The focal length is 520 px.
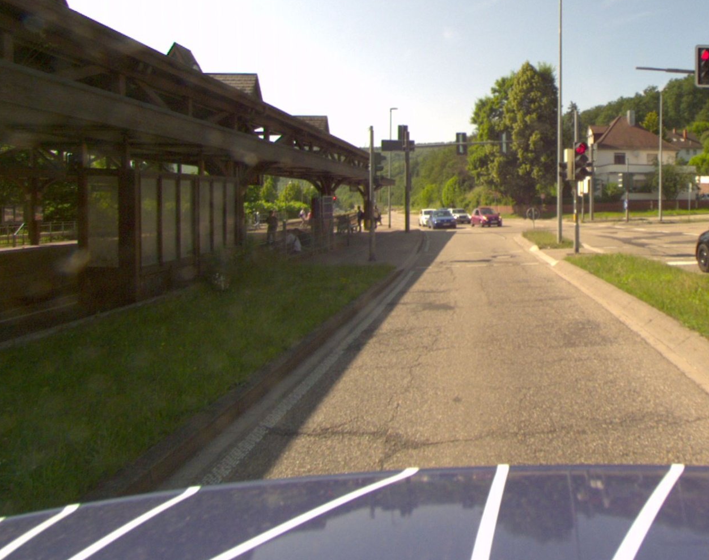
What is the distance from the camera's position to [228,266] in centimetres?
1109

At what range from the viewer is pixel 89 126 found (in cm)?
770

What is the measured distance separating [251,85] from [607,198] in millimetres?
38967

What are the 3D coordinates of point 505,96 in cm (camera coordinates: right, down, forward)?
(1757, -2131, 5646)

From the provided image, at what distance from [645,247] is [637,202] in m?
35.1

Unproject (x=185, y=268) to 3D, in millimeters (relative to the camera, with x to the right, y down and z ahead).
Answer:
(-2979, -288, 11224)

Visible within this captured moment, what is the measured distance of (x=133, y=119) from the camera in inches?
338

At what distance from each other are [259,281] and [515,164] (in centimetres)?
4627

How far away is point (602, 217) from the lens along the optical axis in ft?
128

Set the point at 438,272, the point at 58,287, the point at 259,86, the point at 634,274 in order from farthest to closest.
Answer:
the point at 259,86 → the point at 58,287 → the point at 438,272 → the point at 634,274

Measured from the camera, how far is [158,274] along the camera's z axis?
1045cm

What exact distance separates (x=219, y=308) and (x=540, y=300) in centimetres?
517

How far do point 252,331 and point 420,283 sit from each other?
5.56 m

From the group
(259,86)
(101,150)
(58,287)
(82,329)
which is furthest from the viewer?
(259,86)

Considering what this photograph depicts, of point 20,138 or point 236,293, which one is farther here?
point 236,293

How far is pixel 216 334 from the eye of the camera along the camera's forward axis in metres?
7.46

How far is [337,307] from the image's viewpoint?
857 centimetres

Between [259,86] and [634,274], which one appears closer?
[634,274]

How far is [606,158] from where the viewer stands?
54269mm

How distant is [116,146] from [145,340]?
15.0 feet

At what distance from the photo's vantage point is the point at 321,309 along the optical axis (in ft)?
27.5

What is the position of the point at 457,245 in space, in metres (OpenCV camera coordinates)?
(4.39, -1.38, 21.39)

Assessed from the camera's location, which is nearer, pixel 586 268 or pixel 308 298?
pixel 308 298
